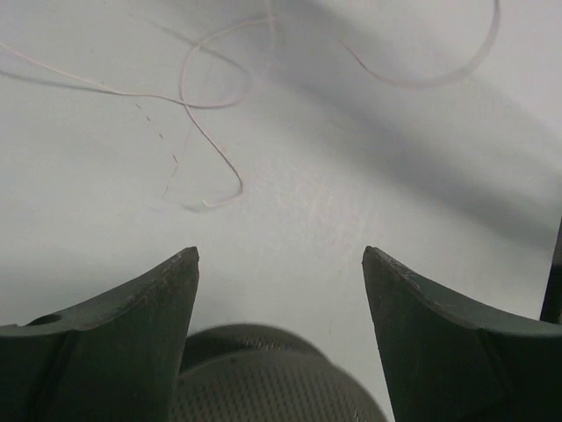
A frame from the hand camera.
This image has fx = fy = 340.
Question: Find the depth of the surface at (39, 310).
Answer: 23 cm.

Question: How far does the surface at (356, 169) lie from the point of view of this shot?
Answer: 30 cm.

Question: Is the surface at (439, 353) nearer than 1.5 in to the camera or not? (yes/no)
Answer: No.

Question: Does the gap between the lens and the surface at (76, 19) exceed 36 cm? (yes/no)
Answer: No.

